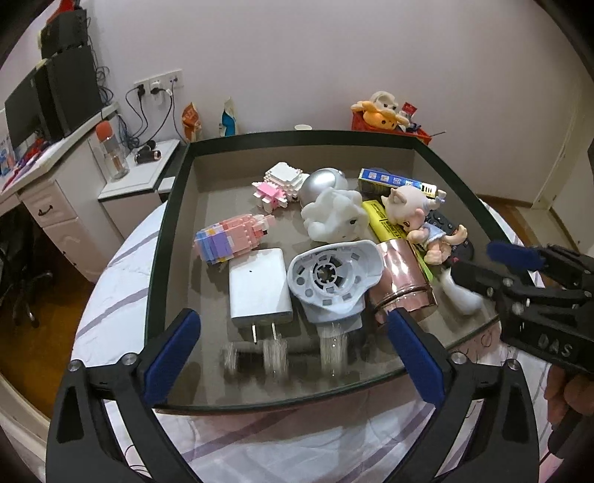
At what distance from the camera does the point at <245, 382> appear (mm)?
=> Approximately 124 millimetres.
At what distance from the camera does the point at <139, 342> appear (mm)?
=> Approximately 132 millimetres.
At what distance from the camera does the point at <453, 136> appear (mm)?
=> Approximately 1027 millimetres.
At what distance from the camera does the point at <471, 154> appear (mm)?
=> Approximately 1120 millimetres.
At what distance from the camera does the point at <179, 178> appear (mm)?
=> Approximately 170 millimetres.
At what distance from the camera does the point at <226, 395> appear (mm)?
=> Approximately 117 millimetres.
